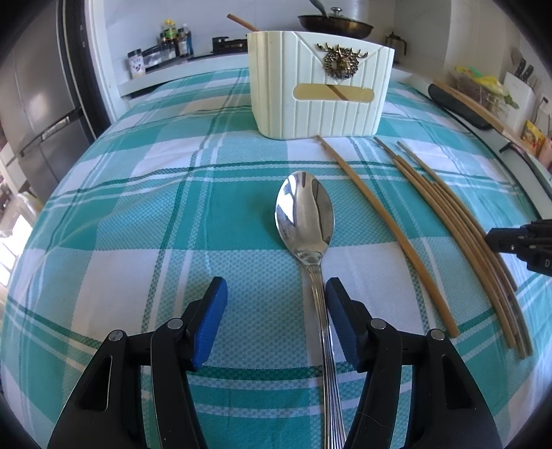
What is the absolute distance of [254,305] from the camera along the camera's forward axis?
118 mm

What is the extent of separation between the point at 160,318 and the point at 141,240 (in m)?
0.07

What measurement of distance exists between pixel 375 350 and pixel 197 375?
0.299ft

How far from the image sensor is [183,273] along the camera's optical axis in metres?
0.13

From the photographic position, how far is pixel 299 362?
0.10 metres

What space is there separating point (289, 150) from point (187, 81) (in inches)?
20.34

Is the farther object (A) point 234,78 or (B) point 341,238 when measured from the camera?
(A) point 234,78

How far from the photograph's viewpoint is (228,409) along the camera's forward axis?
0.260ft

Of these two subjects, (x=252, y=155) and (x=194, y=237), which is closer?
(x=194, y=237)

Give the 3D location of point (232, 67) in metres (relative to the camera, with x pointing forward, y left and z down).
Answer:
(0.505, 0.126, -0.492)

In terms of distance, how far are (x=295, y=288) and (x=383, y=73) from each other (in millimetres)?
241

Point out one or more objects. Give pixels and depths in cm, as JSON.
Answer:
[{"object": "spoon", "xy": [305, 221], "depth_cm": 13.9}]

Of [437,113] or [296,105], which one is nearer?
[296,105]

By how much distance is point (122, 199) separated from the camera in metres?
0.18

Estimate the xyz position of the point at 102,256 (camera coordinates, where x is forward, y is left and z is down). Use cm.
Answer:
(13.5, 14.4, 2.3)

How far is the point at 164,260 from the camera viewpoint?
135 millimetres

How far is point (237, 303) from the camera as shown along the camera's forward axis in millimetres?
119

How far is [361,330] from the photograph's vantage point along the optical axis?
70mm
